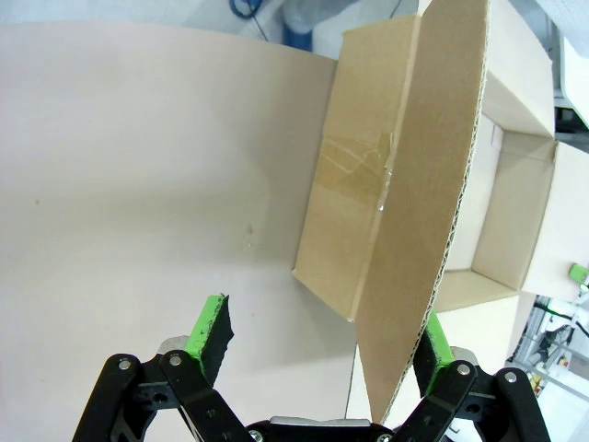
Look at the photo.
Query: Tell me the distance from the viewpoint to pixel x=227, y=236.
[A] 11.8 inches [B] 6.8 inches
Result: A
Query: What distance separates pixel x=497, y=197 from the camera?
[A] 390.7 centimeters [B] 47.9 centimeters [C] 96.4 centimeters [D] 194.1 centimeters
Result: B
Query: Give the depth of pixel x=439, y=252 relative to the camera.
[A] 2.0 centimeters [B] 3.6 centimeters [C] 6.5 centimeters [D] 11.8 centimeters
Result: D
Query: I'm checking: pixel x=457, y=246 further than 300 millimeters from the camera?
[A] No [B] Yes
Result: B
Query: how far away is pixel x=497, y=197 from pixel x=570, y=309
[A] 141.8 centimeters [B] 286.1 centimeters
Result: A
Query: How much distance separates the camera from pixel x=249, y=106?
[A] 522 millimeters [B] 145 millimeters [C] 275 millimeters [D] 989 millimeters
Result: C
